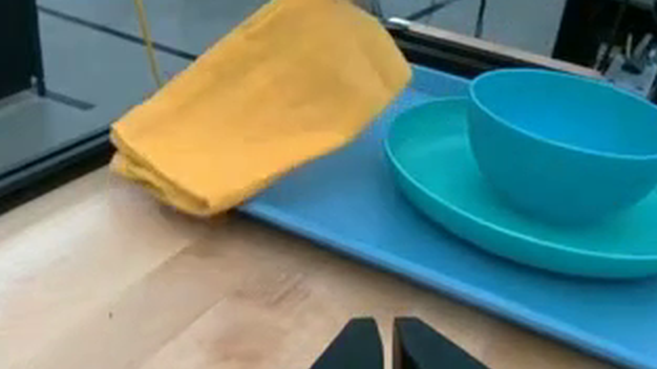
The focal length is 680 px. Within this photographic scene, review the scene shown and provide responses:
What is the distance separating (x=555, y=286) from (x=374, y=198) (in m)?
0.14

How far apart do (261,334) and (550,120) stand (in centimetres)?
30.2

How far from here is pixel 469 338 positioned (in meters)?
0.38

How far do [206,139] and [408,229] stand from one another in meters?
0.15

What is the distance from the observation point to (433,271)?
39.1cm

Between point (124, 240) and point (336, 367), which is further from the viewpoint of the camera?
point (124, 240)

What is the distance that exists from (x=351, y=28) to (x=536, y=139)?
173 millimetres

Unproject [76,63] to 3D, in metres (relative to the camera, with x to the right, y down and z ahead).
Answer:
(-1.045, -0.499, 2.822)

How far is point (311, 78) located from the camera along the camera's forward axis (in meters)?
0.51

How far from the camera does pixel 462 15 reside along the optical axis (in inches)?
140.59

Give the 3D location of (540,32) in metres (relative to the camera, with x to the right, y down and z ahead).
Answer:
(1.026, -0.735, 3.352)

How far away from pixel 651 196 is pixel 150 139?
37.7 centimetres

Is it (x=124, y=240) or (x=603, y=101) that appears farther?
(x=603, y=101)

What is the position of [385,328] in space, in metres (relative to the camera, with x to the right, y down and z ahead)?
(0.031, 0.081, 0.378)

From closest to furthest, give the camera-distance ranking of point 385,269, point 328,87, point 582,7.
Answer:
point 385,269 < point 328,87 < point 582,7

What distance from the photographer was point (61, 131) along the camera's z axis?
2.28 m

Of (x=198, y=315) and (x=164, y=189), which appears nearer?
(x=198, y=315)

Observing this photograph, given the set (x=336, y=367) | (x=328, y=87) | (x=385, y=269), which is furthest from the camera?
(x=328, y=87)

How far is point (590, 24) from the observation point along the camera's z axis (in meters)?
1.10

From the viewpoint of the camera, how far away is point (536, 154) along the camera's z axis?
1.410 ft

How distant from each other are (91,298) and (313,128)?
20.8 cm

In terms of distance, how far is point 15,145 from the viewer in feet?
7.09

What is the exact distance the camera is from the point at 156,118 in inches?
18.64
